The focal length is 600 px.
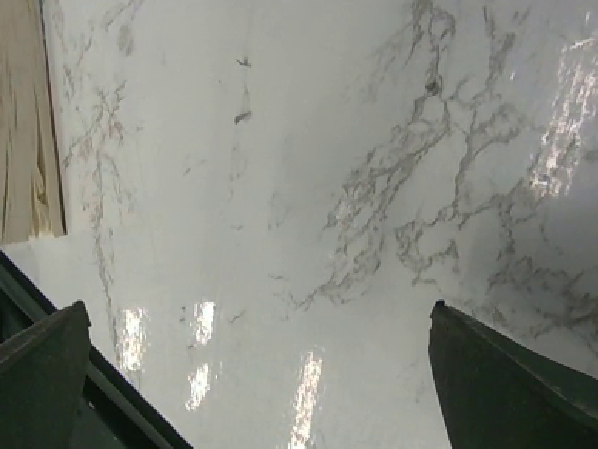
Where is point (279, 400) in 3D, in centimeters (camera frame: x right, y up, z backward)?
(-0.7, -6.5, -22.2)

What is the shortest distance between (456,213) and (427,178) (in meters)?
0.013

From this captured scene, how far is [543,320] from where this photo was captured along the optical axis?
0.484 feet

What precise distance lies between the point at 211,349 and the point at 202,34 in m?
0.125

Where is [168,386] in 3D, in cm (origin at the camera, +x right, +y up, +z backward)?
(-6.2, -7.6, -28.0)

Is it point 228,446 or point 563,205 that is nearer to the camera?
point 563,205

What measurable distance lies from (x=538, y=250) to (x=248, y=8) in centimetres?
12.1

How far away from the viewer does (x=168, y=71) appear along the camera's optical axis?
240 mm

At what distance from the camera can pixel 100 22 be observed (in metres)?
0.270

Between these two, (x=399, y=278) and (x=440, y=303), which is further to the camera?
(x=399, y=278)

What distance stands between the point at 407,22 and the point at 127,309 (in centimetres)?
20.1

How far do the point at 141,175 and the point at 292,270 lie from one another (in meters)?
0.098

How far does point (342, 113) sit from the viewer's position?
0.181 m

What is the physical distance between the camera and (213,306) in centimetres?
24.3

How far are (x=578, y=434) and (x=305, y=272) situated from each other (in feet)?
0.417

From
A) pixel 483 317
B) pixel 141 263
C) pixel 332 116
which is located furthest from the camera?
pixel 141 263

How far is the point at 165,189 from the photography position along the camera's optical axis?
0.254 m

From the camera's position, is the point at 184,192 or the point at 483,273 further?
the point at 184,192

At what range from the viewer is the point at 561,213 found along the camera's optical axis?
0.141 meters

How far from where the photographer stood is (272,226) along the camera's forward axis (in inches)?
8.30

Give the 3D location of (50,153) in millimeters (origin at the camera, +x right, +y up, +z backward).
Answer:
(-136, 39, -322)

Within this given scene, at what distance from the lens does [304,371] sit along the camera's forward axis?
8.30 inches

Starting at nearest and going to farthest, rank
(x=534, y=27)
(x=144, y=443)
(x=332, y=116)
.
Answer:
(x=534, y=27), (x=332, y=116), (x=144, y=443)
